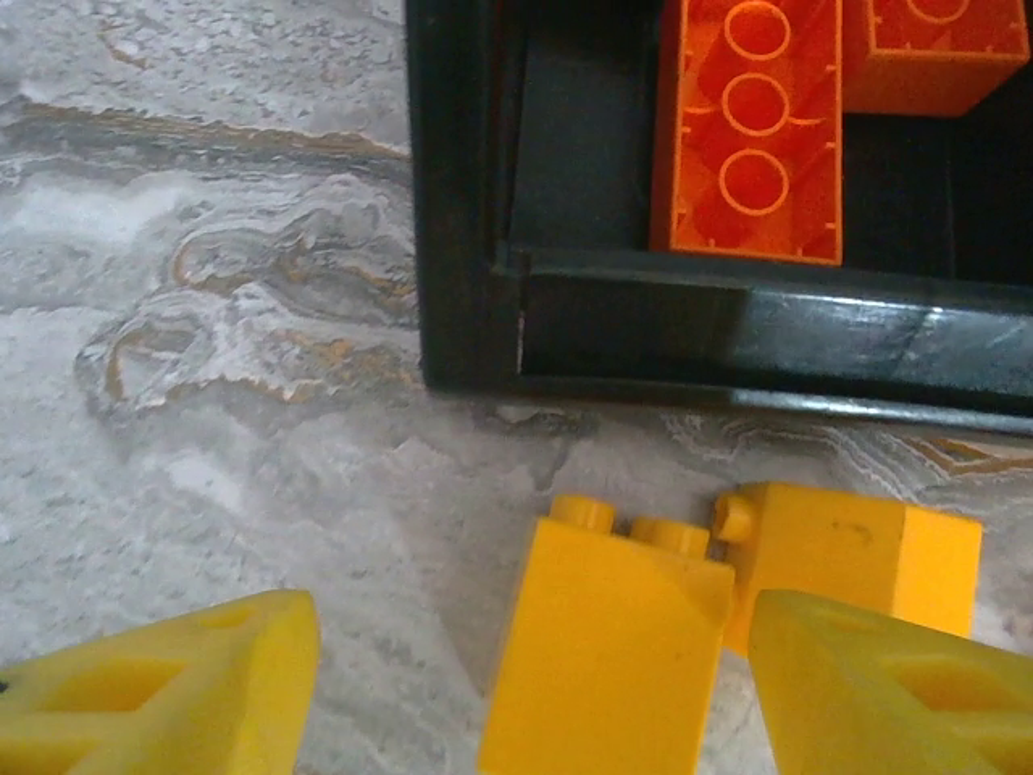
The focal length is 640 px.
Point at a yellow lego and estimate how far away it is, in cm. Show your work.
Pixel: (607, 666)
Endpoints: (511, 630), (714, 678)
Size in pixels = sqrt((714 - 511)**2 + (678 - 630)**2) = 209 px
Actual size ~ 3.1 cm
Distance from the camera = focal length * actual size / size in pixels = 640 * 3.1 / 209 = 9.5 cm
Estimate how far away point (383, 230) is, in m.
0.138
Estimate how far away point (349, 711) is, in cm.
12.1
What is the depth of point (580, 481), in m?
0.130
